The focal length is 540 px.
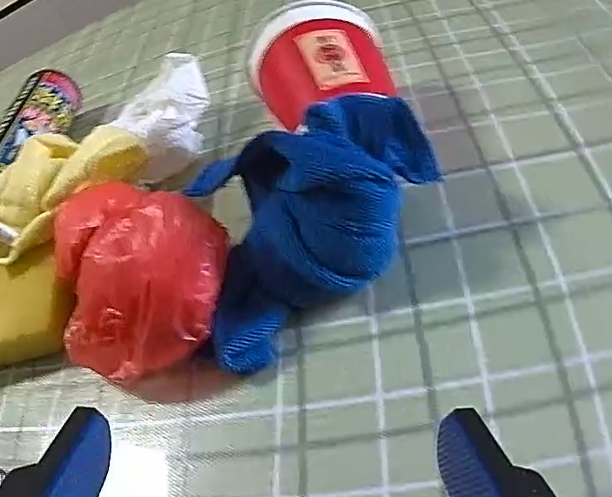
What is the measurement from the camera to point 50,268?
9.43 inches

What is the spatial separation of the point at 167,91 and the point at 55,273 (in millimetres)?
122

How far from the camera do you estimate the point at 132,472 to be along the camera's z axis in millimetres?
182

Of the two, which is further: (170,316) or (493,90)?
(493,90)

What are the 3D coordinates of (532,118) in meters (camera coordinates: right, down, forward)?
(0.111, -0.064, 0.239)

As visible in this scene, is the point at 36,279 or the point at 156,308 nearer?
the point at 156,308

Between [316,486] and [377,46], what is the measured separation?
0.186 metres

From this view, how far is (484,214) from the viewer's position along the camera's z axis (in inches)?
8.31

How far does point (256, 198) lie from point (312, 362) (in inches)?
2.54

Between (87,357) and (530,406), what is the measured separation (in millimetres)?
169

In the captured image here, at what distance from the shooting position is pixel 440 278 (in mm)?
198

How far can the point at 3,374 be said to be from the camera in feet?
0.776

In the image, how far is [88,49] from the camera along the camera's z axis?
51.2cm

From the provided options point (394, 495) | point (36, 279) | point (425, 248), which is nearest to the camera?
point (394, 495)

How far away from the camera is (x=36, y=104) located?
13.40 inches

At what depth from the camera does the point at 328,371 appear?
0.617 ft

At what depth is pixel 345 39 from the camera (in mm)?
223

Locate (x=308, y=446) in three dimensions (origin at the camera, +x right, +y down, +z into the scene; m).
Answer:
(0.001, 0.066, 0.170)

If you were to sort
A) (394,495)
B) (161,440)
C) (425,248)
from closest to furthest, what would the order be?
(394,495)
(161,440)
(425,248)

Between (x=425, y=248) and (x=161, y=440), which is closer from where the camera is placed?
(x=161, y=440)

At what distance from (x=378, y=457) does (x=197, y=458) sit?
0.066m

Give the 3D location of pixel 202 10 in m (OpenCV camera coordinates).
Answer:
(-0.096, -0.230, 0.470)

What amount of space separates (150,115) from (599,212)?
0.765ft
